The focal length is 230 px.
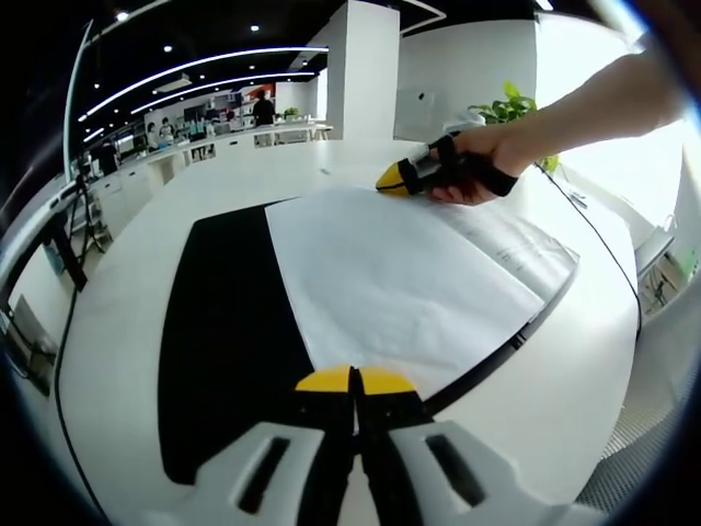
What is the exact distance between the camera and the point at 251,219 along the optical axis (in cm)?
27.5

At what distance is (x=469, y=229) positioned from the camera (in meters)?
0.245

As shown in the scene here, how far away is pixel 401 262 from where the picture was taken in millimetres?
198

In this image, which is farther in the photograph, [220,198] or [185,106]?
[185,106]

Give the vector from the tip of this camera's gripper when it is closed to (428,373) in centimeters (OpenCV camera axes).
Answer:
(3.9, 0.5, 0.2)

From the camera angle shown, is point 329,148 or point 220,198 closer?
point 220,198

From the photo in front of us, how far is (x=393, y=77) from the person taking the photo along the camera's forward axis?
7.416 feet

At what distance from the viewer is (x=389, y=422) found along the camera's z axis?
0.207 feet

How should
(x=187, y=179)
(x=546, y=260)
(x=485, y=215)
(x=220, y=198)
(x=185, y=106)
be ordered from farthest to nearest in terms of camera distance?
(x=185, y=106) > (x=187, y=179) > (x=220, y=198) > (x=485, y=215) > (x=546, y=260)

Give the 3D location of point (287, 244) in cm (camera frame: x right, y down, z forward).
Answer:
(-6.7, -1.8, 22.5)

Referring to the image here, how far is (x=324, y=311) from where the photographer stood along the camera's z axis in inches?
6.14

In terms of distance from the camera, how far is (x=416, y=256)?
0.669 ft

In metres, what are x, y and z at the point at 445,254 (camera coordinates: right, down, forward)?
(0.086, -0.008, 0.206)

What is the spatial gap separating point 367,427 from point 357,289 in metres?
0.116

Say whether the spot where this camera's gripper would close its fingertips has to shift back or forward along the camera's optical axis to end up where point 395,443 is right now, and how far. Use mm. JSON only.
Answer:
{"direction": "back", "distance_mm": 65}

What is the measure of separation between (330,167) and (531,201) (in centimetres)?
50.3

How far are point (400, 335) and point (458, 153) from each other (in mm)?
235

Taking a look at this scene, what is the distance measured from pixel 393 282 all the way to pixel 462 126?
0.806 ft

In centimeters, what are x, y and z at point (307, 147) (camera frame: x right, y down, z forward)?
(-17.6, -43.5, 77.8)

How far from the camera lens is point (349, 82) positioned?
211.8 centimetres

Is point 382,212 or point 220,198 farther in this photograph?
point 220,198

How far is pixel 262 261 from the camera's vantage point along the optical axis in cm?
20.4

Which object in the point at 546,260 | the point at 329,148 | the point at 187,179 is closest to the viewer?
the point at 546,260

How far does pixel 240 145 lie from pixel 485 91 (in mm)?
2796

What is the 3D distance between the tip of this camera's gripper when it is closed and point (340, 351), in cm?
2.0

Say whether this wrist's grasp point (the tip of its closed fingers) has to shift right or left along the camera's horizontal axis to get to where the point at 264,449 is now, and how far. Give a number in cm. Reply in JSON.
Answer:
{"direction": "left", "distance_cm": 2.9}

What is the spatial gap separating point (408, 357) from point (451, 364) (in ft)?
0.091
